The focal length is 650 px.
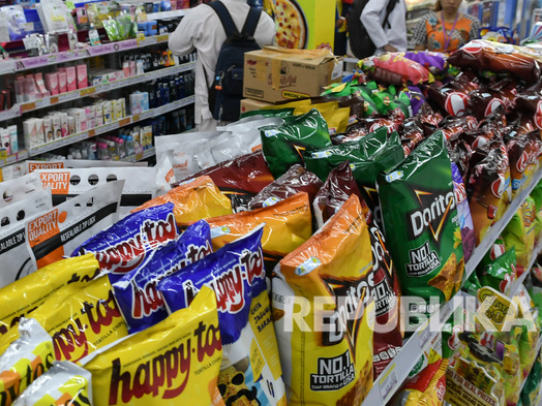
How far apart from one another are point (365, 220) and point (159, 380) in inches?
21.8

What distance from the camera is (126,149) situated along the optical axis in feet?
16.5

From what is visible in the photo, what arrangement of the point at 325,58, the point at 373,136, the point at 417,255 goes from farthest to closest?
the point at 325,58 > the point at 373,136 > the point at 417,255

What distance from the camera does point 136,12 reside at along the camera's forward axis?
4949 millimetres

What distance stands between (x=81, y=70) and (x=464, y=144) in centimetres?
326

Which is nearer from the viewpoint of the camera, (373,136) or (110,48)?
(373,136)

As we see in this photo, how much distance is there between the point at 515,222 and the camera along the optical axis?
93.0 inches

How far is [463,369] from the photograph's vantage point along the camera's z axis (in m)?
2.08

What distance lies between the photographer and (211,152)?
1.75m

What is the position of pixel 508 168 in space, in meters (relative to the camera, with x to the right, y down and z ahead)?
(0.68, -0.10, 1.93)

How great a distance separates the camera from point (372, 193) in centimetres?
141

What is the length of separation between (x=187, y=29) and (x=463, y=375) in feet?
8.98

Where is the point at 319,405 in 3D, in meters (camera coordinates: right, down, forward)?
(0.08, 0.34, 1.10)

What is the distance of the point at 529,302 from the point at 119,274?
6.48 ft

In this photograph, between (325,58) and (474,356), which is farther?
(325,58)

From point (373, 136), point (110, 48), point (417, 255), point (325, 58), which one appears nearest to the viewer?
point (417, 255)

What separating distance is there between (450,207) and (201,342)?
77 centimetres

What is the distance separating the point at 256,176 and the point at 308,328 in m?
0.56

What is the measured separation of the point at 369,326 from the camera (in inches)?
45.9

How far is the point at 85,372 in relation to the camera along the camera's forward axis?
2.49ft

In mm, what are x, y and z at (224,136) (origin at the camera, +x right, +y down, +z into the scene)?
(-128, -184, 1789)

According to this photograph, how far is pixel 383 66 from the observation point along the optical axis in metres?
2.49
